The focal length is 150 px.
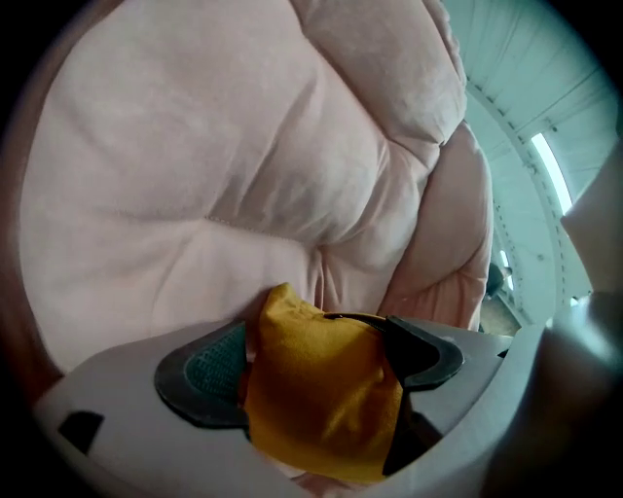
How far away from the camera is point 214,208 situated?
73 millimetres

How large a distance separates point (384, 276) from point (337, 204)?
0.13 metres

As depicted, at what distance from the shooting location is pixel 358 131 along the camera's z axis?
93mm

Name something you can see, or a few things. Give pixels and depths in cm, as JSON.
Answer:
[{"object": "pink backrest", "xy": [195, 176], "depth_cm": 5.1}]

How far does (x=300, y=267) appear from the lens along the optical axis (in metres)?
0.14

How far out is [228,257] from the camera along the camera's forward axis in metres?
0.09

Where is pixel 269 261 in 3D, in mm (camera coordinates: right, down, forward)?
(-36, 10, 112)

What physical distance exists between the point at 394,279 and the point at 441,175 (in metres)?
0.18

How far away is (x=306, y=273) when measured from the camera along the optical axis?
14.3 centimetres

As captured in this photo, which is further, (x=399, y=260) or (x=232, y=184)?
(x=399, y=260)

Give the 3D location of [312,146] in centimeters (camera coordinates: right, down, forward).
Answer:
(-0.1, -6.2, 7.7)

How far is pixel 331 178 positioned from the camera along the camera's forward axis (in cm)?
9.6

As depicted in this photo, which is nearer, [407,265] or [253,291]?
[253,291]

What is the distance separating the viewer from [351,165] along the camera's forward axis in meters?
0.10

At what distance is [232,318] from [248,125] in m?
0.12

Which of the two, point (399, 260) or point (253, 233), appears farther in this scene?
point (399, 260)

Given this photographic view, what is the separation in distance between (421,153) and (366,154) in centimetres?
9.8

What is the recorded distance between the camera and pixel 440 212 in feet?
0.59
